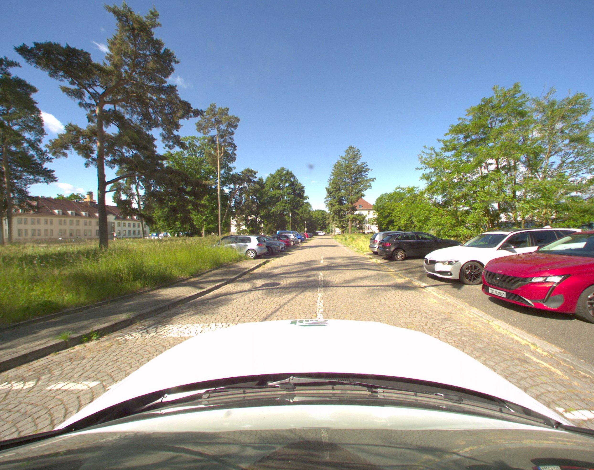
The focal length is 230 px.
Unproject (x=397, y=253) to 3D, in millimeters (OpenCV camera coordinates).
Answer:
(5107, 946, 11574)

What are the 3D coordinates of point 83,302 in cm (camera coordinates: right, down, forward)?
(-455, 142, 516)

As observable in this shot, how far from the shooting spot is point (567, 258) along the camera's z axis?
12.6ft

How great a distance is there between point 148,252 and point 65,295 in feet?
9.11

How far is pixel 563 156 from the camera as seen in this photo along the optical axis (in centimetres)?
1578

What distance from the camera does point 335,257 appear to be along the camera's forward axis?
553 inches

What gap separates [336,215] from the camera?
79048 mm

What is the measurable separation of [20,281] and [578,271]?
1016cm

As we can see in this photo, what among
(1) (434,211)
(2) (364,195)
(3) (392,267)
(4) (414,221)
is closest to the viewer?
(3) (392,267)

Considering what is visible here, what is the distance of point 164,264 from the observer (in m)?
7.62

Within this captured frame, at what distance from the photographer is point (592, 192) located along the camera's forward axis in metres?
14.7

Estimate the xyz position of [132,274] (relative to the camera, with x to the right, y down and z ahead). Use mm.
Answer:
(-4523, 1081, 6617)

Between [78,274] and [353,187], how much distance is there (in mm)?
76514

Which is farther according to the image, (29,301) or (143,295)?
(143,295)

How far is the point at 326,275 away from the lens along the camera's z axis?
8.25m

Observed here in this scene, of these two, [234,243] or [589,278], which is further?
[234,243]

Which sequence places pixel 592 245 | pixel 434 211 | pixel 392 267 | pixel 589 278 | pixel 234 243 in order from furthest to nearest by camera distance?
pixel 434 211, pixel 234 243, pixel 392 267, pixel 592 245, pixel 589 278

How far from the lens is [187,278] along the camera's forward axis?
791 cm

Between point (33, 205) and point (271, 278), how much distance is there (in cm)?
5429

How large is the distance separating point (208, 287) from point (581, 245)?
9.21 metres

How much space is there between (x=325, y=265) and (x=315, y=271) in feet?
5.78

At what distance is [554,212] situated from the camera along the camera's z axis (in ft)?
48.7

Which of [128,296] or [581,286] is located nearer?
[581,286]
